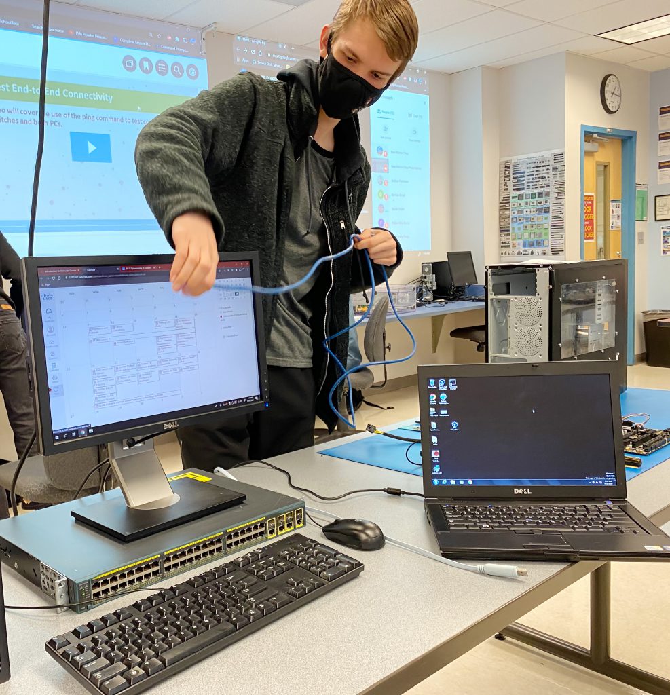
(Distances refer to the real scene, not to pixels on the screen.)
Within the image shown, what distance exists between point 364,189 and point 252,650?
44.7 inches

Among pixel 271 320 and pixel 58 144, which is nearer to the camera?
pixel 271 320

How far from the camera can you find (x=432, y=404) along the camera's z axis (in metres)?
1.15

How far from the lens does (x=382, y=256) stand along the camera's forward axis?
1.43 meters

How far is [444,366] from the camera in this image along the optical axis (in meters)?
1.14

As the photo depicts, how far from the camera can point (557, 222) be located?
5.39 m

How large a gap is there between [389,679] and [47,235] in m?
3.44

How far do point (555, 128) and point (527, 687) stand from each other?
4.61m

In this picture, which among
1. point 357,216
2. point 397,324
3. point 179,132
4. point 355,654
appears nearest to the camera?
point 355,654

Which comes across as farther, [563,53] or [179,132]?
[563,53]

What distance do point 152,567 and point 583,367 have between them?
757 mm

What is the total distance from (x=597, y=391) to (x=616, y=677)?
1.04 meters

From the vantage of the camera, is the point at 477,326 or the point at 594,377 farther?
the point at 477,326

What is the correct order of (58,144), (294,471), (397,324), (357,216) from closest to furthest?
1. (294,471)
2. (357,216)
3. (58,144)
4. (397,324)

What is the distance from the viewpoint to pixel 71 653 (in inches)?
26.9

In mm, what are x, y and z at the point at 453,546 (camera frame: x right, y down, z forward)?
(169, 283, 939)

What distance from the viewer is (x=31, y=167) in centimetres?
350

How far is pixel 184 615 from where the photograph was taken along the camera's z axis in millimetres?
752

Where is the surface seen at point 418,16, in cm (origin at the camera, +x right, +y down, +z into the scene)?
(52, -206, 409)

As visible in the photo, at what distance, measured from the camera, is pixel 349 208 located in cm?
151

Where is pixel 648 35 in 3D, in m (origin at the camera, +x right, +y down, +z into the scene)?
(2.35, -2.34, 4.94)

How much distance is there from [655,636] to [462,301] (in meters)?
3.61

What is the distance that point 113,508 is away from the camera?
1006mm
